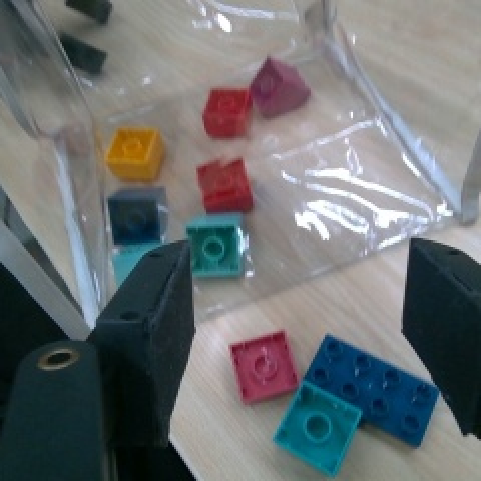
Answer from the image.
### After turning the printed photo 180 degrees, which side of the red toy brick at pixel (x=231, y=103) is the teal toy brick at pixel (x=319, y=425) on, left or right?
Left

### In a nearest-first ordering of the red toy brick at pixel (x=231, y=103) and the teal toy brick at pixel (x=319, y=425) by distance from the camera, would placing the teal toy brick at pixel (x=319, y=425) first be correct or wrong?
Correct

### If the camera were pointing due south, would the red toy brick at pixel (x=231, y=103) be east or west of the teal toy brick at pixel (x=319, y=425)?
East

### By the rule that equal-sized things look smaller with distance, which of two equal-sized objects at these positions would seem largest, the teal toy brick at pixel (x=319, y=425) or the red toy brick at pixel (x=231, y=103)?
The teal toy brick

